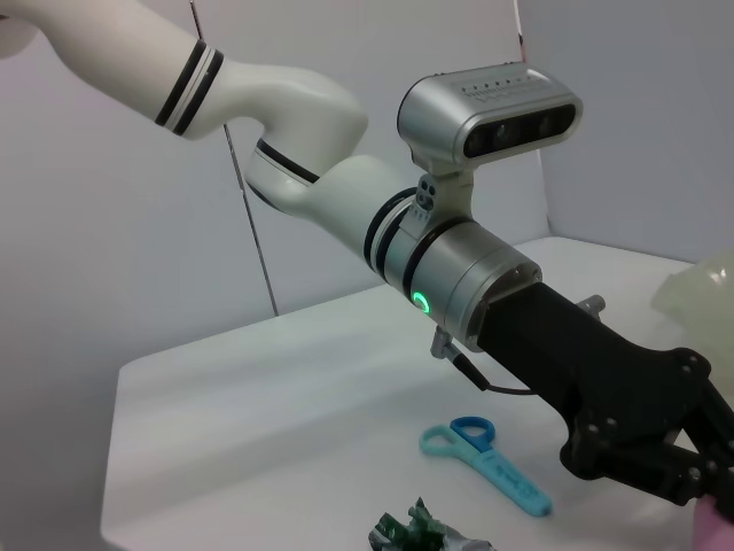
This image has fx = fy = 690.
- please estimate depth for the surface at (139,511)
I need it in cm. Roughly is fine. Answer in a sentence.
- By my estimate, the surface at (139,511) is 48 centimetres from the camera.
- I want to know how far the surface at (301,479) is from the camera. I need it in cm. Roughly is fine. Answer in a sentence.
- Seen from the camera, the surface at (301,479) lies at a depth of 48 centimetres.
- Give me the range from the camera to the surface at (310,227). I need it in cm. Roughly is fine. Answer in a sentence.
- From the viewpoint of this photo, the surface at (310,227) is 90 centimetres away.
